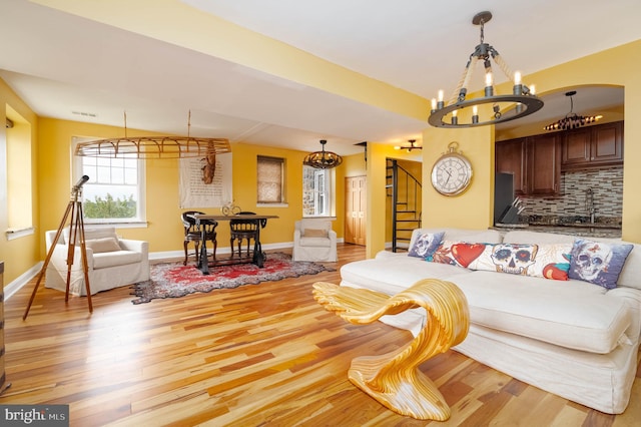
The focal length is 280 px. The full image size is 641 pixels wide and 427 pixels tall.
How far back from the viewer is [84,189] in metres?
5.12

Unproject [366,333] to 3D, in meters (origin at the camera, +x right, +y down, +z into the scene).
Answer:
(0.39, 1.03, 2.43)

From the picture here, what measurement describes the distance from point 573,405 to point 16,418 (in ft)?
9.33

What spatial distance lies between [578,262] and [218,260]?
198 inches

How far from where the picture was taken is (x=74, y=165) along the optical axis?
4.89 metres

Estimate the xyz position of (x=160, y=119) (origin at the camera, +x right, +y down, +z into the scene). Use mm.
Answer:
(-2673, -1567, 4719)

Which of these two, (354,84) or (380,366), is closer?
(380,366)

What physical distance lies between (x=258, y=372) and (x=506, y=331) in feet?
5.24

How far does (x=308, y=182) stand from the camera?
26.5ft

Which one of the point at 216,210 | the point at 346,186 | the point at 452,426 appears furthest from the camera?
the point at 346,186

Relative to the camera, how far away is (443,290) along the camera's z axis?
56.9 inches

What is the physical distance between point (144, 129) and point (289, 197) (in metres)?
3.43

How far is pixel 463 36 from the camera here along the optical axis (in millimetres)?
2479

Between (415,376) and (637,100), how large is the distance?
3188 mm

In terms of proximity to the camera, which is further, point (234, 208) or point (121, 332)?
point (234, 208)

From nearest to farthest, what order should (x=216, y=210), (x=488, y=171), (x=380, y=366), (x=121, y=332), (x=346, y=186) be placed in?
(x=380, y=366), (x=121, y=332), (x=488, y=171), (x=216, y=210), (x=346, y=186)

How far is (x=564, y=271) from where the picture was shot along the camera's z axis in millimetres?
2217

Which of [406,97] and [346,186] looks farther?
[346,186]

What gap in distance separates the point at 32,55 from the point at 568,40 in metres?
4.48

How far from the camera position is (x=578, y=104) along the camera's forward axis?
13.2 feet

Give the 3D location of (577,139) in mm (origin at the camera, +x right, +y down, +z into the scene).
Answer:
(3850, -1103, 4227)

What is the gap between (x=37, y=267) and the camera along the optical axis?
4.38 meters

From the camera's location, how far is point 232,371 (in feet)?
6.04
